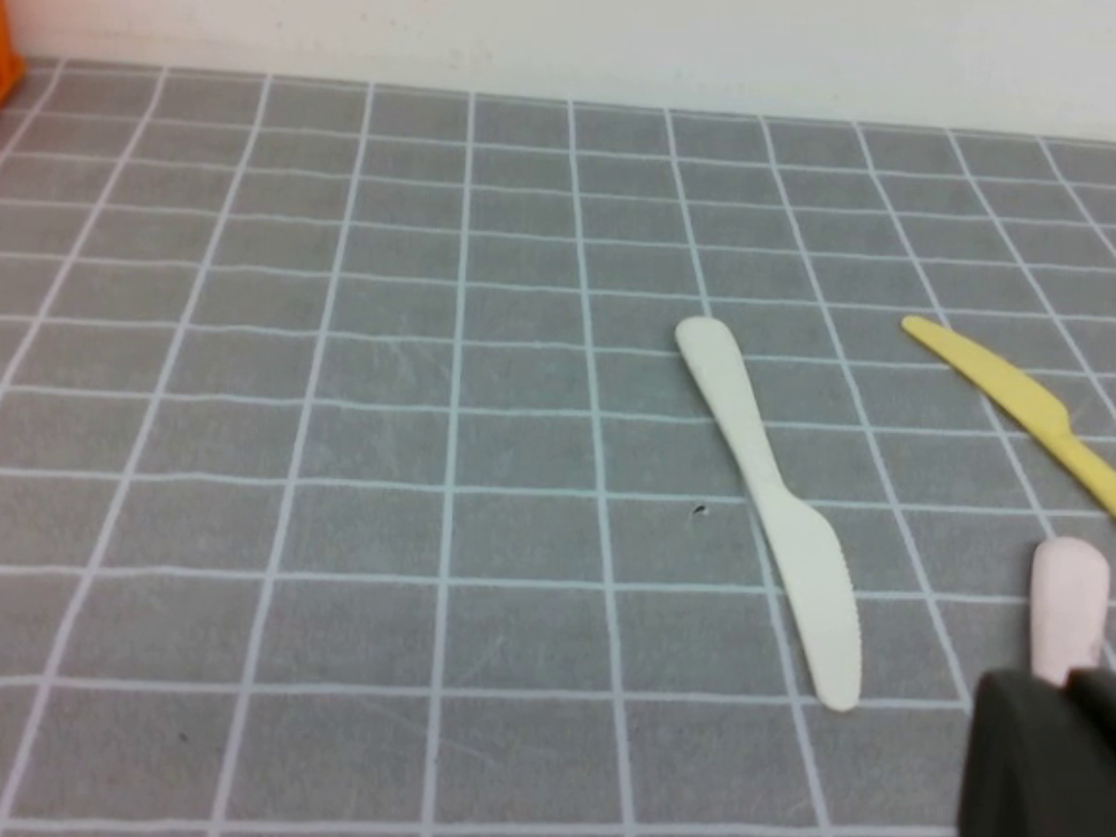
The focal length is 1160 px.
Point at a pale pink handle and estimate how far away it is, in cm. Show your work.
Pixel: (1066, 601)
Opposite edges: (1030, 611), (1107, 611)
Size in the image = 1107 - 1030 = 77 px
True size ~ 2.3 cm
Depth = focal length * true size / size in the image = 1160 * 2.3 / 77 = 34.6 cm
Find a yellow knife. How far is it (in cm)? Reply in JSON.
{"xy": [1066, 453], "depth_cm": 42.4}
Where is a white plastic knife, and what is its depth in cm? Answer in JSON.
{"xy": [778, 505], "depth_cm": 38.4}
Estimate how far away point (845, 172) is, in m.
0.576
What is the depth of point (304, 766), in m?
0.295
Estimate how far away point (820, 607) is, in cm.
35.1
